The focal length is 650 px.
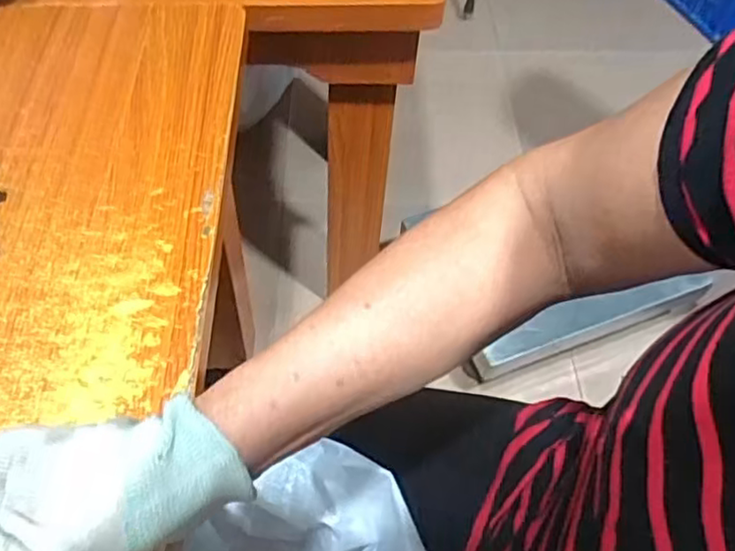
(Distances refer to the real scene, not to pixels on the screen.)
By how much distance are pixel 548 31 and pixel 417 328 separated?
1517 millimetres

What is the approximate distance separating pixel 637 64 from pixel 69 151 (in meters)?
1.460

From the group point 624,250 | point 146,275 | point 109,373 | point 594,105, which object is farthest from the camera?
point 594,105

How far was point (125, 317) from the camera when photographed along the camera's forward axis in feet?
1.394

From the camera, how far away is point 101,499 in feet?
0.813

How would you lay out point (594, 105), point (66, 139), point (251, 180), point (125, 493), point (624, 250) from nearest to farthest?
point (125, 493), point (624, 250), point (66, 139), point (251, 180), point (594, 105)

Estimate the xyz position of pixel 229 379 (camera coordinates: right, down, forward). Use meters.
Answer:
(-0.063, 0.047, 0.290)

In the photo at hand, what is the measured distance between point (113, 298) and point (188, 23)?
31.2cm

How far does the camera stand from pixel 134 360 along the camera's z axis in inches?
16.06

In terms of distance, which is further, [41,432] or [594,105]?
[594,105]

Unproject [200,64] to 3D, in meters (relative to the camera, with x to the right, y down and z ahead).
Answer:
(-0.151, -0.190, 0.576)

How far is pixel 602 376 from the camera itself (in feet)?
3.559

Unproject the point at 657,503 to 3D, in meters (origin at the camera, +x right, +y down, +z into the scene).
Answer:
(0.108, 0.086, 0.256)

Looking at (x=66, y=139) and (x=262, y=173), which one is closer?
(x=66, y=139)

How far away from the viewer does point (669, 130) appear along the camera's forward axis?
264 mm

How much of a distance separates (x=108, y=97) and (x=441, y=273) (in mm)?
379

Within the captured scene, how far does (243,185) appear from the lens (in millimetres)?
1312

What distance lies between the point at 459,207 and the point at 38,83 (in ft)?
1.391

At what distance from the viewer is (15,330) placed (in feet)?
1.362

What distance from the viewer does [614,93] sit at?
161.0 cm

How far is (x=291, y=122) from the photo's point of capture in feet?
4.450

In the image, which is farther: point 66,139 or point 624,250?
point 66,139

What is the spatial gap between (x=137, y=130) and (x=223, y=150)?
7.8 centimetres
